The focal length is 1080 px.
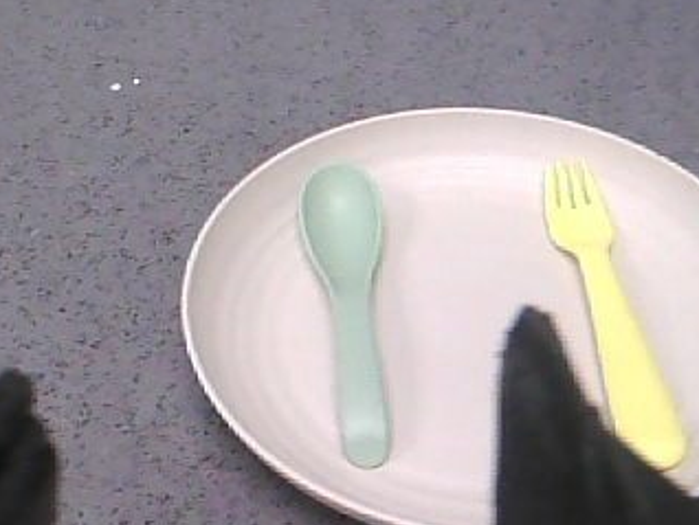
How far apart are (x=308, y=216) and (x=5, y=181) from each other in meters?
0.157

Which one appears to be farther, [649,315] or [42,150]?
[42,150]

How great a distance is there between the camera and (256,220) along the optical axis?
0.457 m

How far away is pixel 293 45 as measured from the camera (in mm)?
597

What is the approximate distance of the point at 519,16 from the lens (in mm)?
613

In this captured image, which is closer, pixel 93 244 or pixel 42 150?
pixel 93 244

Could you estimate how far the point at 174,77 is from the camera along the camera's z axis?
575 mm

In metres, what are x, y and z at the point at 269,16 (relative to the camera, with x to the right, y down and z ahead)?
(-0.047, -0.143, 0.619)

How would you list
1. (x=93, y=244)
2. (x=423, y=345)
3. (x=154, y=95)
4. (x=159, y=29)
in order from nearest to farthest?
(x=423, y=345) → (x=93, y=244) → (x=154, y=95) → (x=159, y=29)

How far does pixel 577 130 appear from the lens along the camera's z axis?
48.4 centimetres

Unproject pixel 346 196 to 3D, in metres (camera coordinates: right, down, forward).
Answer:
(-0.001, -0.028, 0.464)

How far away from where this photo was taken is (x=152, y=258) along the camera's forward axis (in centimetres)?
47.0

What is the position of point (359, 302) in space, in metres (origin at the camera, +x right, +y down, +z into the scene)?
(0.004, 0.016, 0.429)

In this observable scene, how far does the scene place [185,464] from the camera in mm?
388

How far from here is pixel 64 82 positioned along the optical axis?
57.3 centimetres

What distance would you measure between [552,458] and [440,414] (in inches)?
11.89

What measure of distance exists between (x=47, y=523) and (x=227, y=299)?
12.71 inches

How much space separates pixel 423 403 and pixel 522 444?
0.298 meters

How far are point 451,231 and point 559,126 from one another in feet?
0.230

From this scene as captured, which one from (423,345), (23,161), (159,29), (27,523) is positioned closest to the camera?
(27,523)

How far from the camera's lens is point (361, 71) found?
57.5 centimetres

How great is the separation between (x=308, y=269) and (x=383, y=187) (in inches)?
2.30

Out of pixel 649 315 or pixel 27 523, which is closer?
pixel 27 523
